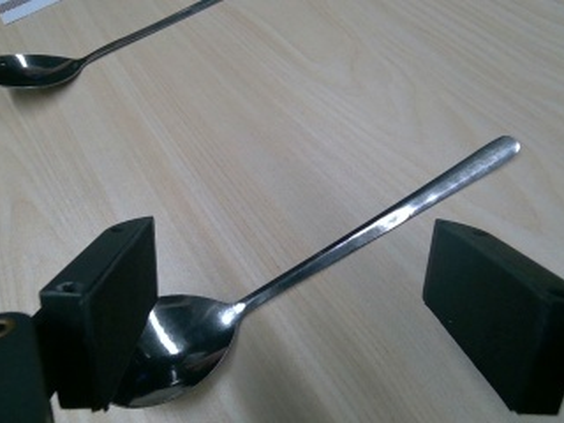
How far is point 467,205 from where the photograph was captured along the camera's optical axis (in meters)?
0.158

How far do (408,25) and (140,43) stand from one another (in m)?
0.151

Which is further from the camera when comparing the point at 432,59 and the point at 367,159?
the point at 432,59

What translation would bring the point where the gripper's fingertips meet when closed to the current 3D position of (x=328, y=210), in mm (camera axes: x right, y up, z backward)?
(19, 7, -47)

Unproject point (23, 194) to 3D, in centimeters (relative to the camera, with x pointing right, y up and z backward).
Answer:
(-12.2, 0.8, -17.1)

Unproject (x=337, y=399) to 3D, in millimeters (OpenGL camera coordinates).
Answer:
(18, -61, -127)

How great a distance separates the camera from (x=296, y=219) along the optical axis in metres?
0.159

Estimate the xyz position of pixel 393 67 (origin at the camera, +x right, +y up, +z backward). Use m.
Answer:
(0.056, 0.072, -0.196)

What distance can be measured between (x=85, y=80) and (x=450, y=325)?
213mm

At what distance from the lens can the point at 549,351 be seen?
6.8 cm

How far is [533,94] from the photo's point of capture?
0.599 feet

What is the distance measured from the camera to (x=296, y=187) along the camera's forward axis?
0.544ft

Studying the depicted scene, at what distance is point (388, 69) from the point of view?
19.5cm

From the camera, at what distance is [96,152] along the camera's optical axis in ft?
0.594

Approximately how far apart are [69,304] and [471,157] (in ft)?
0.532

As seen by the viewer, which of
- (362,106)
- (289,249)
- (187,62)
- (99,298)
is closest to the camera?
(99,298)

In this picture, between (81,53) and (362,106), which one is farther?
(81,53)

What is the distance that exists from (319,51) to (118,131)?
113 mm

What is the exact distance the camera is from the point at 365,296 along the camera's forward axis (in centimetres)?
14.2

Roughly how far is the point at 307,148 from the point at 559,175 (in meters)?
0.102

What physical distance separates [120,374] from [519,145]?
17.4 cm

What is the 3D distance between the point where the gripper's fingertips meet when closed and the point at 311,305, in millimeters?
41

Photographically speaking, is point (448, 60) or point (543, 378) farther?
point (448, 60)

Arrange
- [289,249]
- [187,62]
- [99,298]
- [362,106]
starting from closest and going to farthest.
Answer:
[99,298] < [289,249] < [362,106] < [187,62]

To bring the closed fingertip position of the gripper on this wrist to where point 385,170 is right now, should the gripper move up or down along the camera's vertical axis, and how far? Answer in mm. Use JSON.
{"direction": "up", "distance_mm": 24}

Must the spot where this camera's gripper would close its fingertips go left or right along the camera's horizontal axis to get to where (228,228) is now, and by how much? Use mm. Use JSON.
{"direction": "left", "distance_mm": 23}

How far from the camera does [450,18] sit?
0.691ft
